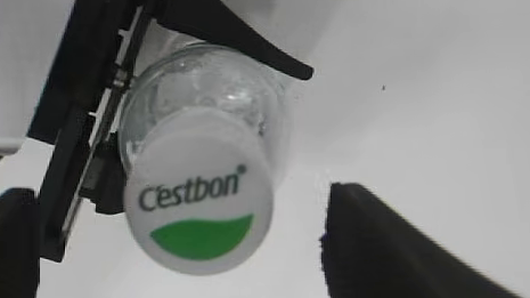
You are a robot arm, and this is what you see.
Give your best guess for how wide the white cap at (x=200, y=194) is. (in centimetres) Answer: 3.0 centimetres
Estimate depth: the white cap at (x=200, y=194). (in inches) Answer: 4.4 inches
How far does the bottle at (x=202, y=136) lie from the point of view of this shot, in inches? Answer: 4.5 inches
